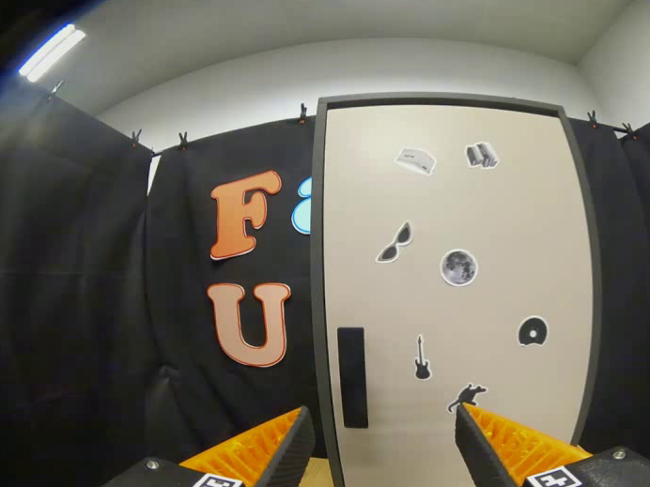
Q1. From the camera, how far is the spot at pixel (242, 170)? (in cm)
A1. The spot at pixel (242, 170) sits about 102.4 cm away.

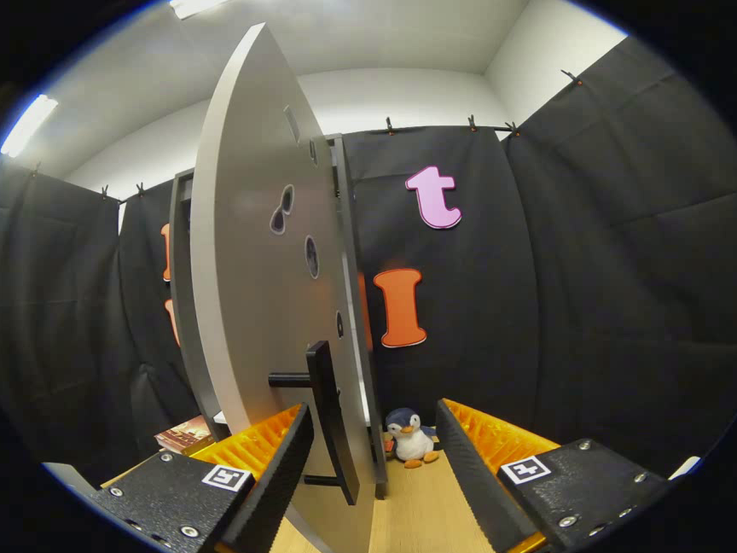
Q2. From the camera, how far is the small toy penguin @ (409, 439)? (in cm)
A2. The small toy penguin @ (409, 439) sits about 61.4 cm away.

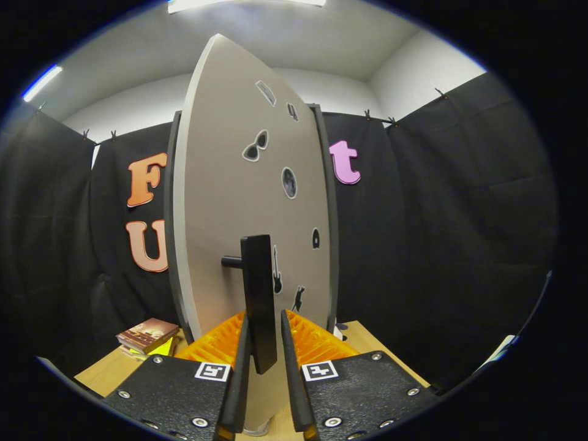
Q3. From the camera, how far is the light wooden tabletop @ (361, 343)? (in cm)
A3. The light wooden tabletop @ (361, 343) sits about 63.3 cm away.

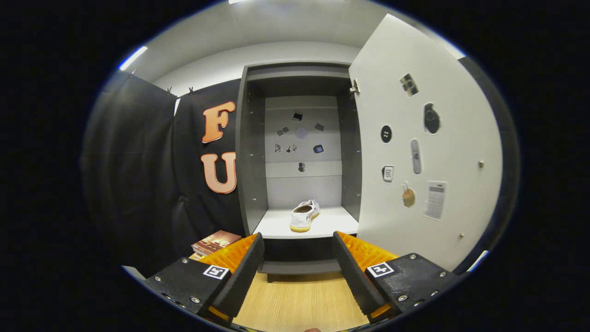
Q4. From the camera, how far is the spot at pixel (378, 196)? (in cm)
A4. The spot at pixel (378, 196) sits about 31.8 cm away.

